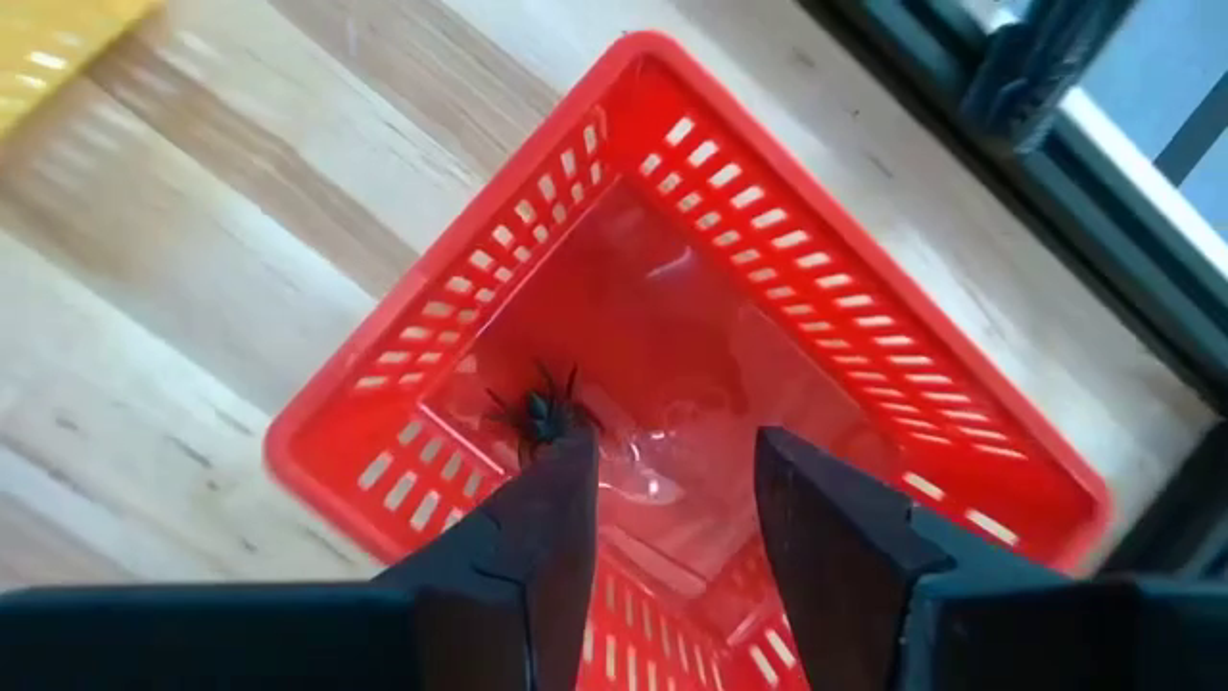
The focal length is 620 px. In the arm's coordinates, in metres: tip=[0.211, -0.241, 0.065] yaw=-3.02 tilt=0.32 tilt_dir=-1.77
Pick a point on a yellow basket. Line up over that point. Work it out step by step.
Yellow basket: pixel (58, 31)
Going straight down, the gripper lands at: (636, 396)
Error right in the picture ≈ -0.144 m
Error up in the picture ≈ 0.091 m
Picture right, in the arm's axes = (cos(yaw), sin(yaw)) = (cos(-3.02), sin(-3.02)) = (-0.993, -0.121)
Picture up, in the arm's axes = (-sin(yaw), cos(yaw)) = (0.121, -0.993)
Move = error right × picture right + error up × picture up = -0.144 × (-0.993, -0.121) + 0.091 × (0.121, -0.993) = (0.154, -0.073) m
New position = tip + move = (0.211, -0.241) + (0.154, -0.073) = (0.365, -0.314) m
Length of the move = √(0.154² + (-0.073)²) = 0.170 m
Lined up before the move (within 0.02 m)? 0.170 ≥ 0.02, so no
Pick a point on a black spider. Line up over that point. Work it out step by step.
Black spider: pixel (547, 413)
Going straight down, the gripper lands at: (636, 396)
Error right in the picture ≈ -0.026 m
Error up in the picture ≈ -0.005 m
Picture right, in the arm's axes = (cos(yaw), sin(yaw)) = (cos(-3.02), sin(-3.02)) = (-0.993, -0.121)
Picture up, in the arm's axes = (-sin(yaw), cos(yaw)) = (0.121, -0.993)
Move = error right × picture right + error up × picture up = -0.026 × (-0.993, -0.121) + (-0.005) × (0.121, -0.993) = (0.025, 0.008) m
New position = tip + move = (0.211, -0.241) + (0.025, 0.008) = (0.236, -0.233) m
Length of the move = √(0.025² + 0.008²) = 0.026 m
Lined up before the move (within 0.02 m)? 0.026 ≥ 0.02, so no
